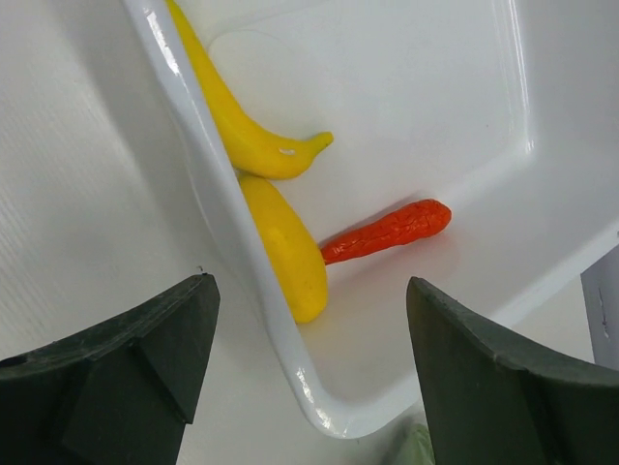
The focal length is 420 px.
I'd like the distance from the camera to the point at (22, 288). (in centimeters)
around 28 cm
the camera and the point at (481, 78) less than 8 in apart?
nope
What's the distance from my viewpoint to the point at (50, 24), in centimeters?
around 27 cm
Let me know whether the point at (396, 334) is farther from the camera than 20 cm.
yep
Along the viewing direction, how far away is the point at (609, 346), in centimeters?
around 65 cm
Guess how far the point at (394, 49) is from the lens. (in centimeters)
around 38 cm
